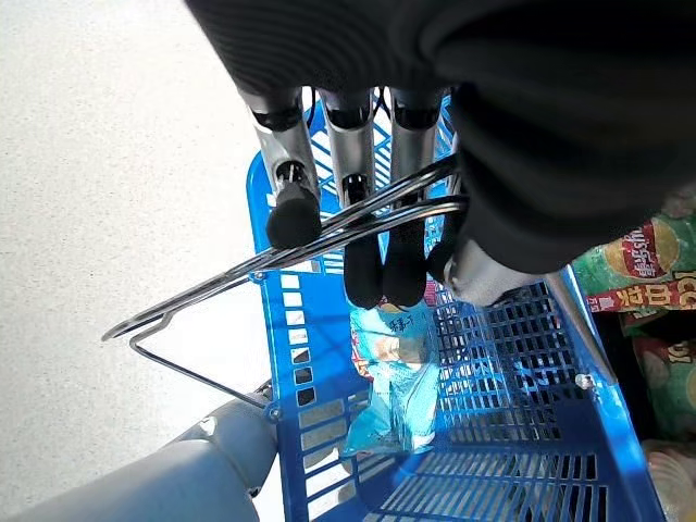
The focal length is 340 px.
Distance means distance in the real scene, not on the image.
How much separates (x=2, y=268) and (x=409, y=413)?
2.300 feet

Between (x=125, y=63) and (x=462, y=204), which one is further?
(x=125, y=63)

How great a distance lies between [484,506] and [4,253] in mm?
789

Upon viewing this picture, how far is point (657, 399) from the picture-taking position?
0.441 metres

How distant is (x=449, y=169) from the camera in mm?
100

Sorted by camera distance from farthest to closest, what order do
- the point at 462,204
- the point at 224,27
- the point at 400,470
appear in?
the point at 400,470 → the point at 462,204 → the point at 224,27

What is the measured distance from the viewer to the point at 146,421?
0.534 m

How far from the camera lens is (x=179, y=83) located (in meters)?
0.718

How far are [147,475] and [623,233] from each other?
0.664 ft

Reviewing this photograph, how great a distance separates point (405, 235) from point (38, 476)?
675mm

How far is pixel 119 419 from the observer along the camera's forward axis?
529 millimetres

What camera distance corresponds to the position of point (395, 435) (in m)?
0.306

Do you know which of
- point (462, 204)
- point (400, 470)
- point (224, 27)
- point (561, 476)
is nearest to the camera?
point (224, 27)

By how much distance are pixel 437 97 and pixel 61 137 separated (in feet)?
2.698

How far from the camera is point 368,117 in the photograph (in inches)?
4.61

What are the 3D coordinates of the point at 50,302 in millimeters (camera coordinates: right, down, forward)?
(-501, 36, 560)

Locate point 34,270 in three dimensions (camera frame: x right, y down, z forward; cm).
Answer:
(-53.9, -1.8, 57.1)

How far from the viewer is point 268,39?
6.2cm

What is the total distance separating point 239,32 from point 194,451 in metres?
0.203

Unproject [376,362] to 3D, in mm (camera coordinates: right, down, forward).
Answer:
(19, 74, 305)

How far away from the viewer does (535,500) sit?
0.269m

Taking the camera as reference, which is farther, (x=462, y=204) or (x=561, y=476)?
(x=561, y=476)

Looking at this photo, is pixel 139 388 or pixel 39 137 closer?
pixel 139 388
